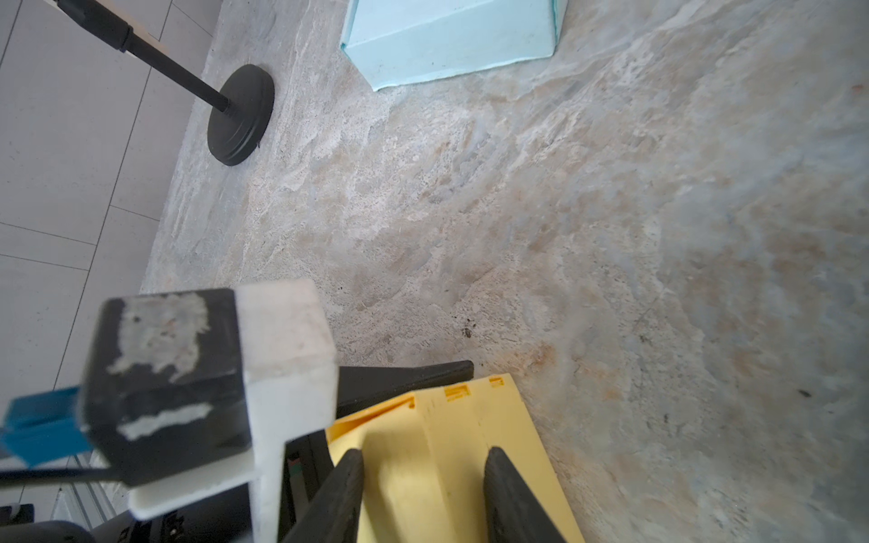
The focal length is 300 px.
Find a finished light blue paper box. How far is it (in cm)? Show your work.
Location: (405, 40)
Opposite edges: (341, 45), (555, 45)
Span in the image = 555 − 341 = 214 px
Actual span ≈ 15.4 cm
Distance from the camera = focal length × actual span ÷ span in the image = 300 × 15.4 ÷ 214 = 21.6 cm
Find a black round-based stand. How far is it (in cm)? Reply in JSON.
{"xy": [236, 127], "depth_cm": 35.1}
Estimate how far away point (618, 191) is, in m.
0.161
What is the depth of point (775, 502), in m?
0.117
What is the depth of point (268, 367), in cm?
6.5
